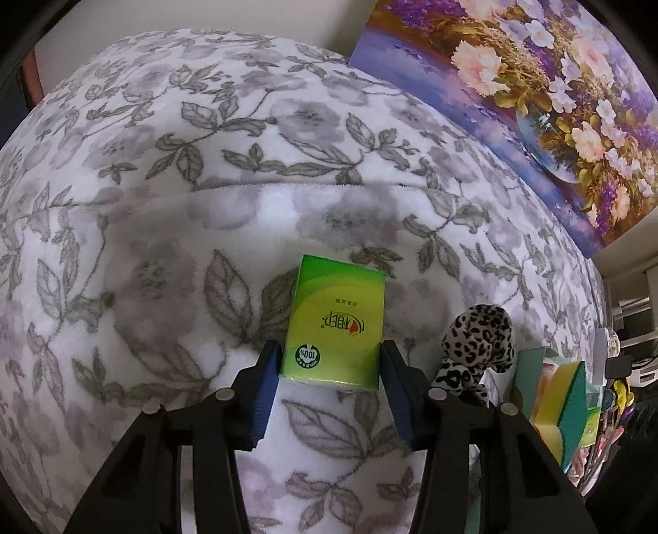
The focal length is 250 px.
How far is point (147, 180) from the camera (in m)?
0.13
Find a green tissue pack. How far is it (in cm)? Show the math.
Position in the image: (336, 324)
Endpoints: (327, 385), (350, 263)
Apparent size = sqrt((350 - 327)^2 + (385 - 263)^2) = 124 px
True size ≈ 6.0 cm
Depth = focal length * true size / apparent size = 250 * 6.0 / 124 = 12.1 cm
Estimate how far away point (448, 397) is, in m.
0.07
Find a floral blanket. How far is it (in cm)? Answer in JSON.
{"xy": [164, 185], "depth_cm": 13.6}
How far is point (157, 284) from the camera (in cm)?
12.1
